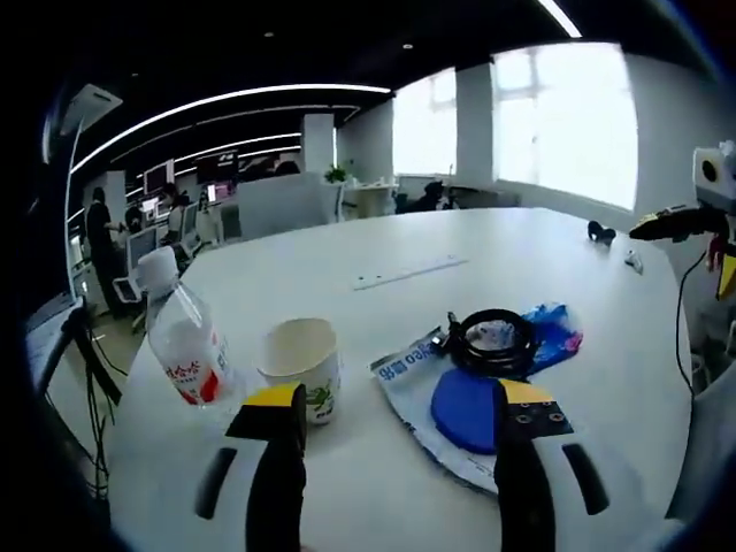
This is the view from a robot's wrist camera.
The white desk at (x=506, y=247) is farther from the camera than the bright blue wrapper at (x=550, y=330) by 366 mm.
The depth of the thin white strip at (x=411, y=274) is 486 mm.
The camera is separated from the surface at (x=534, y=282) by 445 mm.
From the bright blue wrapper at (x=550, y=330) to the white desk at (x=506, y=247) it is 419 mm.
